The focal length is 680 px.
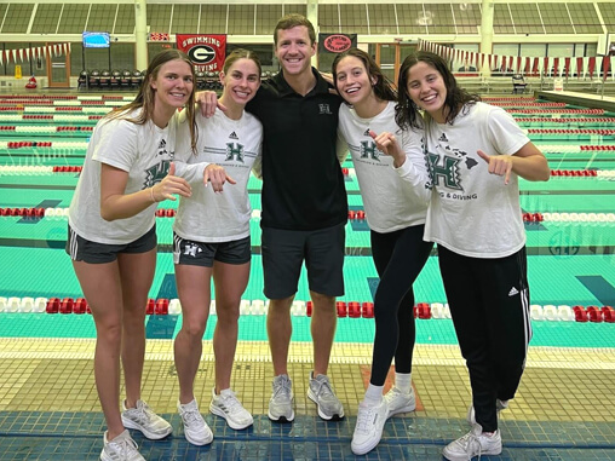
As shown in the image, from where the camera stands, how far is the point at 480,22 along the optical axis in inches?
1157

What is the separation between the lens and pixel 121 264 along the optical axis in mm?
2396

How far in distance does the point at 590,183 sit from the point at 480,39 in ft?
72.2

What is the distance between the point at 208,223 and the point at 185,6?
29.8m

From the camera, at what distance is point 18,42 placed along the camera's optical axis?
29645mm

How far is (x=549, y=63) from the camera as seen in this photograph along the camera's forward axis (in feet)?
77.8

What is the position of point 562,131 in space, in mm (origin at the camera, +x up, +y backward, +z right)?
(1933, -13311, 4958)

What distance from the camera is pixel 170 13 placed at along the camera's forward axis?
98.0ft

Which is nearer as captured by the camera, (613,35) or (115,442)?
(115,442)

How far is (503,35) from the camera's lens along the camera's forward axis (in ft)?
95.4

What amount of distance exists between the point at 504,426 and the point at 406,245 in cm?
80

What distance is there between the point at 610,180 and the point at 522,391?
6668 millimetres

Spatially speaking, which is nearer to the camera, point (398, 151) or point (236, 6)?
point (398, 151)

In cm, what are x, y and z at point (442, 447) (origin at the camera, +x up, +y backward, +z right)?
(-79, -247, 49)

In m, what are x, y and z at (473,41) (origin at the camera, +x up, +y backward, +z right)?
(8.06, -29.11, 7.10)

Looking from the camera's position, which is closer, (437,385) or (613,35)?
(437,385)

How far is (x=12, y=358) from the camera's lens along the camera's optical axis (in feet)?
10.2

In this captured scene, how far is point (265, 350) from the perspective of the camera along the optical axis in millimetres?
3360

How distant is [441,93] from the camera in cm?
230

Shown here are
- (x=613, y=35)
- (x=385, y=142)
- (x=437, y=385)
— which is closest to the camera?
(x=385, y=142)

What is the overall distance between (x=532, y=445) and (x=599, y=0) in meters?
31.5

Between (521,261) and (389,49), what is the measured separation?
28963 millimetres

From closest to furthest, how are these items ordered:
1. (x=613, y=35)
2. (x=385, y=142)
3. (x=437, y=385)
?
1. (x=385, y=142)
2. (x=437, y=385)
3. (x=613, y=35)
